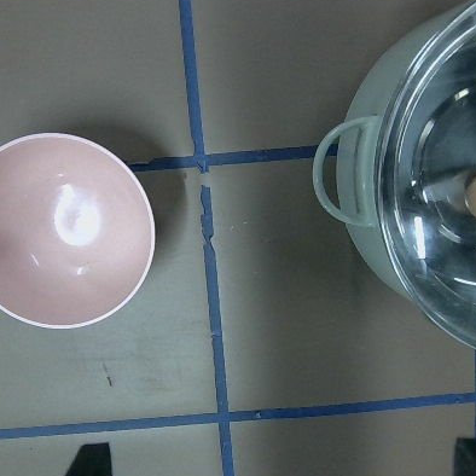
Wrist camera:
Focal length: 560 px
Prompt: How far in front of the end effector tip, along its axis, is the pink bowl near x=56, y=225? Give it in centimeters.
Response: Approximately 32.7 centimeters

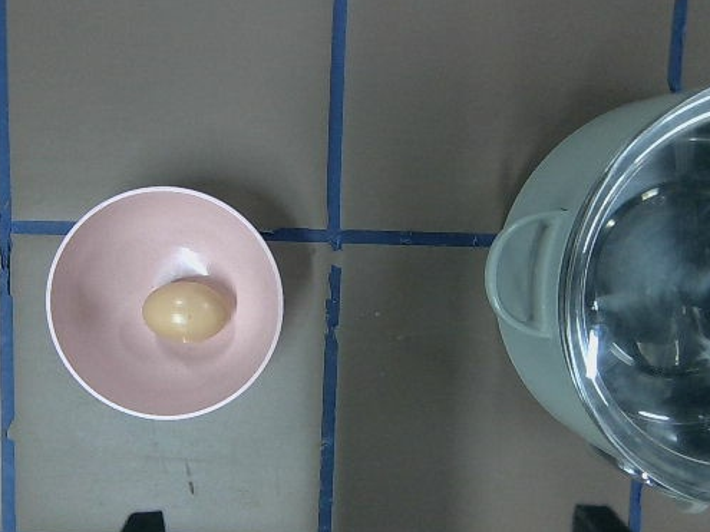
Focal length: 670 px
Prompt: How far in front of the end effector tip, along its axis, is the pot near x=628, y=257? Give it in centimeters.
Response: Approximately 29.6 centimeters

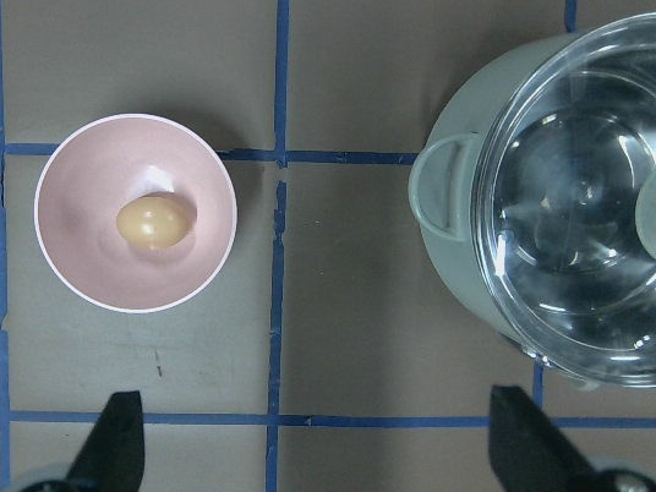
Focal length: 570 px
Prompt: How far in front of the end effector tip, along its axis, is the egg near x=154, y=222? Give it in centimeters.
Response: Approximately 29.0 centimeters

